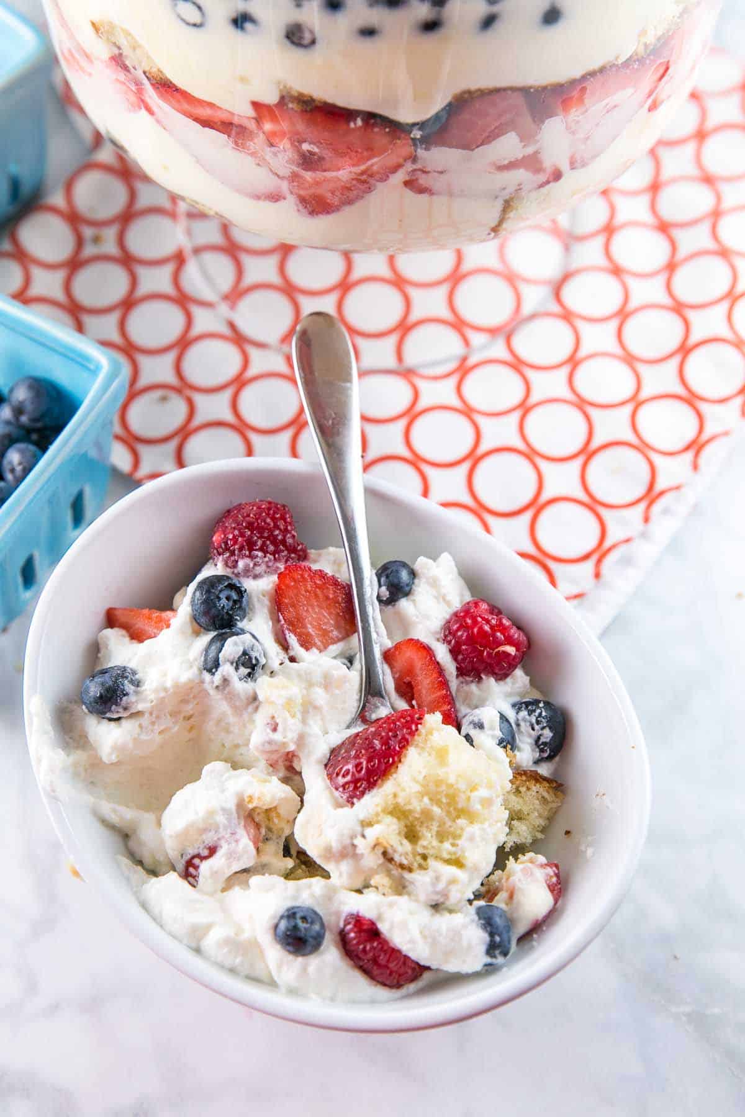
How about the raspberry at [257, 538], does it exceed 1.1 centimeters across? Reply YES or NO. -> YES.
How much jaw opening does the dessert in bowl at [298, 770] require? Report lengths in centimeters. Tell me briefly. -> 12.0 centimeters
Set the gripper width for the yellow pound cake piece at [437, 816]: how wide is it? Report lengths in centimeters. Tell me briefly. -> I'd put it at 3.7 centimeters.
Depth-wise, the sliced strawberry at [332, 152] or the white ceramic bowl at [395, 530]: which comes first? Tell me briefly. -> The sliced strawberry, it seems.
What distance separates the dessert in bowl at [298, 770] from the white ceramic bowl at [395, 530]? Report lengths in centimeters. Tell me briefly. -> roughly 7.3 centimeters
